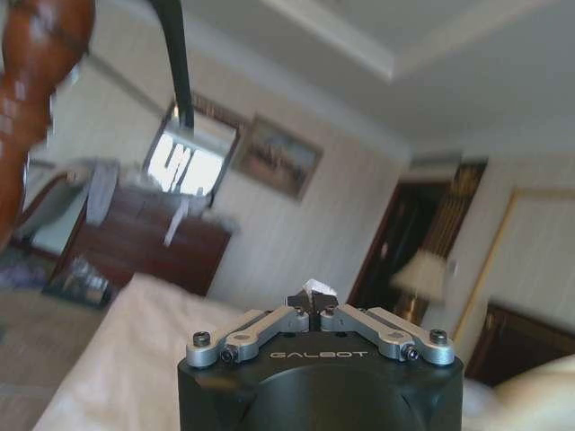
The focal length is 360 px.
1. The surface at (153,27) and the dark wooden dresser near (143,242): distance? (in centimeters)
196.1cm
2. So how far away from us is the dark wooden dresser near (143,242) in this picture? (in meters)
2.861m
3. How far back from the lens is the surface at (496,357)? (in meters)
2.130m
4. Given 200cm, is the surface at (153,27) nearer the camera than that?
No
